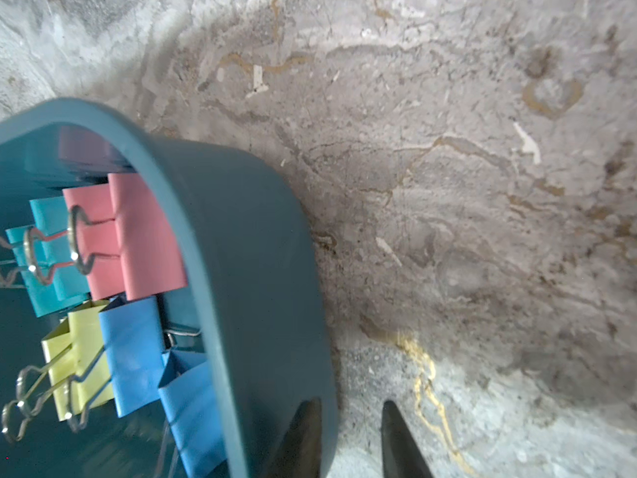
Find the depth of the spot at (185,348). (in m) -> Depth: 0.179 m.
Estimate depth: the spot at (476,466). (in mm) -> 118 mm or so.
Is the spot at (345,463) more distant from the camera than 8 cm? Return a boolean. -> true
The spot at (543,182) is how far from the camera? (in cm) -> Somewhere near 9.1 cm.
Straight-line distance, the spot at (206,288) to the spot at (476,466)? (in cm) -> I get 11.4 cm.
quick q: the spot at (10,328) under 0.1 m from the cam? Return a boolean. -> false
